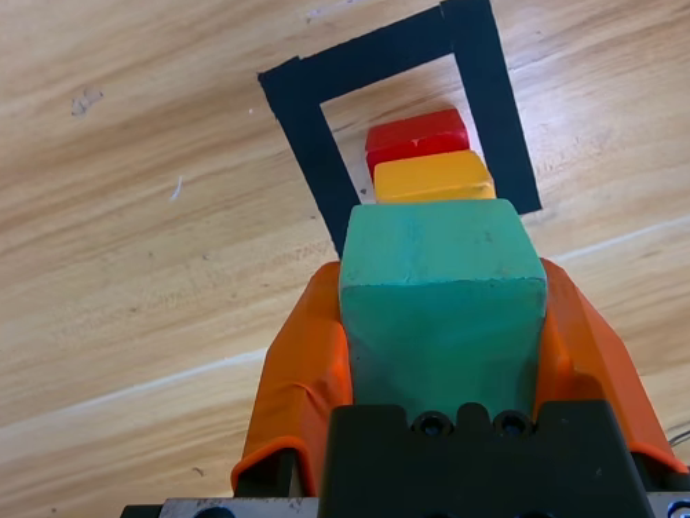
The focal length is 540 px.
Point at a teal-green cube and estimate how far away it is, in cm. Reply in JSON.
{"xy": [441, 278], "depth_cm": 11.1}
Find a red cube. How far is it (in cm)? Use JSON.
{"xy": [438, 132], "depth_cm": 20.7}
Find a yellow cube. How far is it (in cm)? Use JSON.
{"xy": [451, 175], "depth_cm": 17.3}
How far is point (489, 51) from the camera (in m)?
0.231
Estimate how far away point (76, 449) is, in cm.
32.5
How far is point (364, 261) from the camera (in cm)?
11.8
